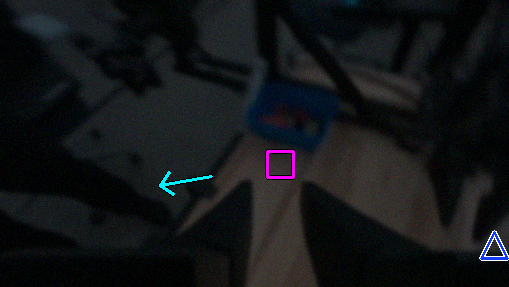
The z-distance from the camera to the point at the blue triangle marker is 40cm.
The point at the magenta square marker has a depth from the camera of 52cm.
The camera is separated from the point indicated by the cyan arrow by 148cm.
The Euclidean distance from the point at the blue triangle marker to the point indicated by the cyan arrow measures 137cm.
